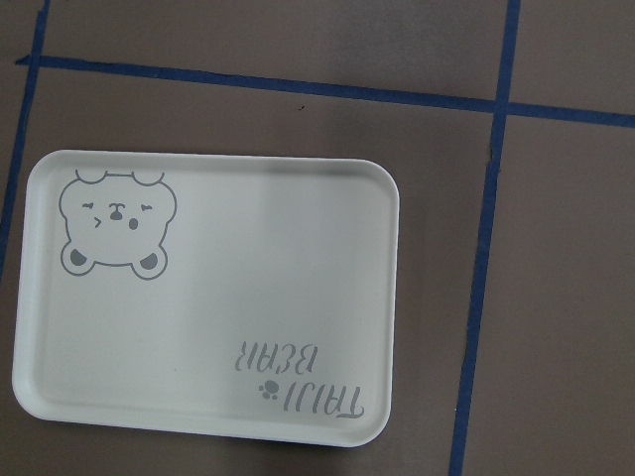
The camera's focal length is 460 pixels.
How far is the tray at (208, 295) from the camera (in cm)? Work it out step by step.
Real size ≈ 31.1 cm
Edges: (20, 289), (393, 304)
Size in pixels = sqrt((393 - 20)^2 + (304 - 289)^2) = 373 px
Depth = focal length * real size / size in pixels = 460 * 31.1 / 373 = 38.4 cm
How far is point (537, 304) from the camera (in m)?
0.36
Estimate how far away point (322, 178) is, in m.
0.38
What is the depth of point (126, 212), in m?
0.39
